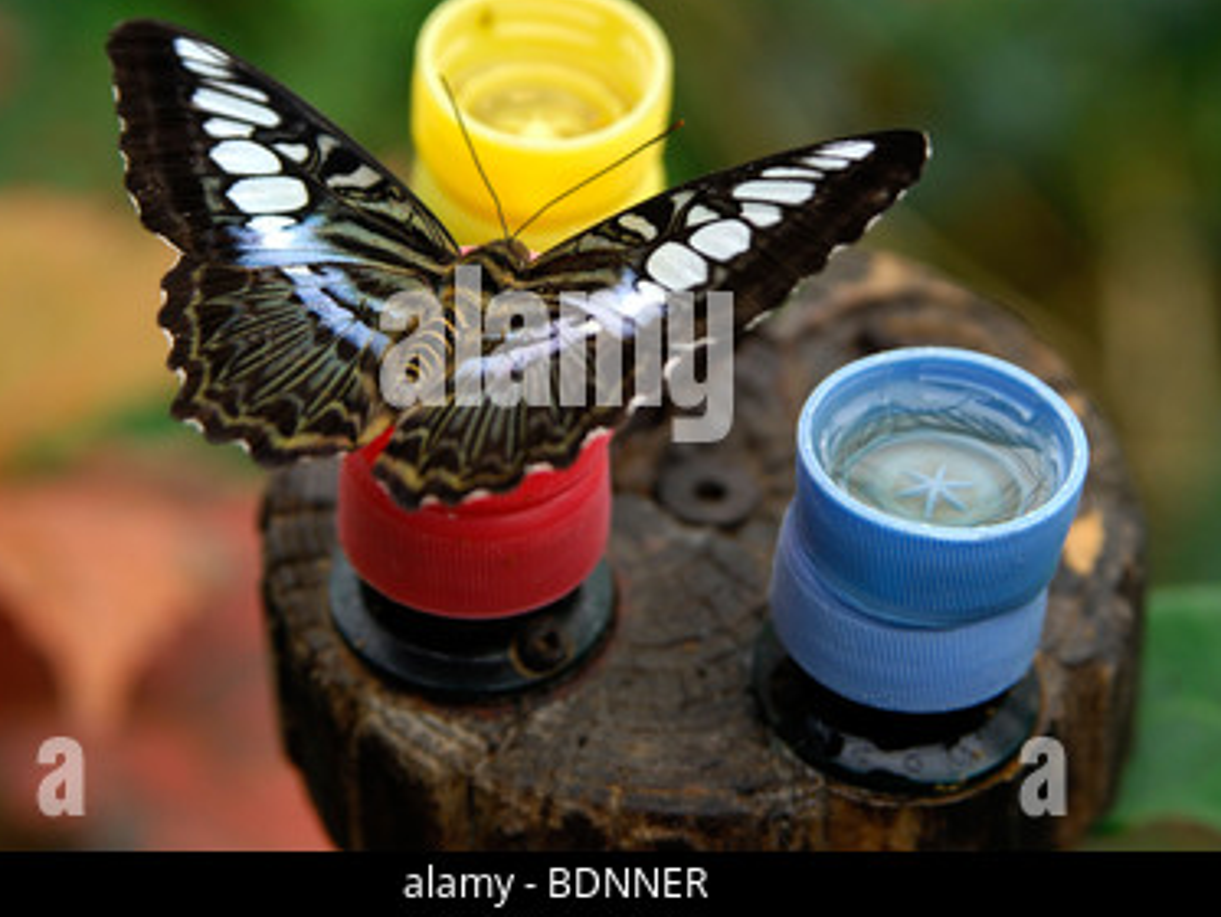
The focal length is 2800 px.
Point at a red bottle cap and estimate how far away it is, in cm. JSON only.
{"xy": [479, 538], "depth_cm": 30.2}
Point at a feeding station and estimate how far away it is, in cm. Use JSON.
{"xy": [669, 555], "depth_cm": 33.1}
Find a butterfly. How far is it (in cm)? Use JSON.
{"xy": [384, 250], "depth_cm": 31.8}
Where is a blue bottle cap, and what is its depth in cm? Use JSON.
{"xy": [924, 528], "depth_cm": 28.2}
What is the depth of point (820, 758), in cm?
30.2
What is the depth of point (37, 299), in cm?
36.7
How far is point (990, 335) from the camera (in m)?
0.353
